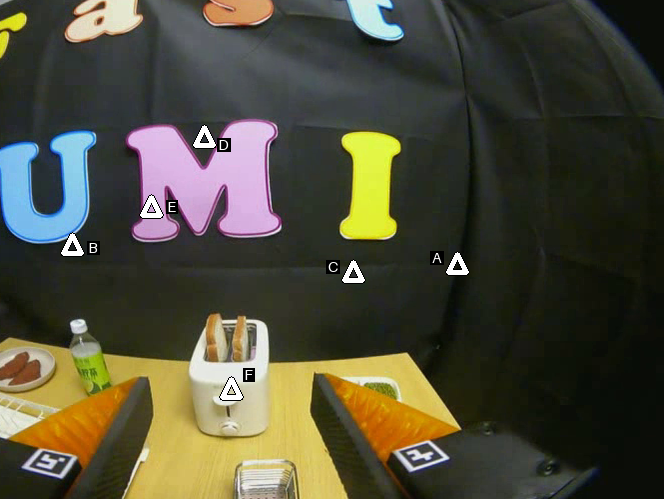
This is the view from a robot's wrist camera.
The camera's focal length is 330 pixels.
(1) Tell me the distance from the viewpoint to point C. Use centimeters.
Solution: Point C has a depth from the camera of 86.5 centimetres.
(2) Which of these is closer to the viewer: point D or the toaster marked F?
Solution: Between point D and the toaster marked F, the lens is nearest to the toaster marked F.
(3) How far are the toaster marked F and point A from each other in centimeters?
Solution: The straight-line distance between the toaster marked F and point A is 79.4 centimetres.
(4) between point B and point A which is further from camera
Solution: Between point B and point A, the object deeper in the scene is point A.
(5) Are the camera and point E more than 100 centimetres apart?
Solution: no
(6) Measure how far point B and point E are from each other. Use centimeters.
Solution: The distance from point B to point E is 24.4 centimetres.
